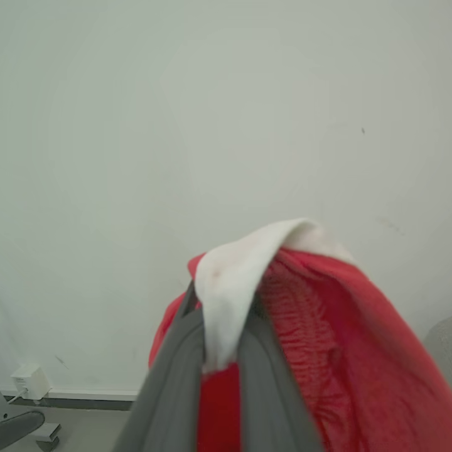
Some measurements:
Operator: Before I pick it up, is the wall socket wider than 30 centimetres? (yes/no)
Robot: No.
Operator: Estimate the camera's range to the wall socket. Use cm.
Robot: 90.6 centimetres.
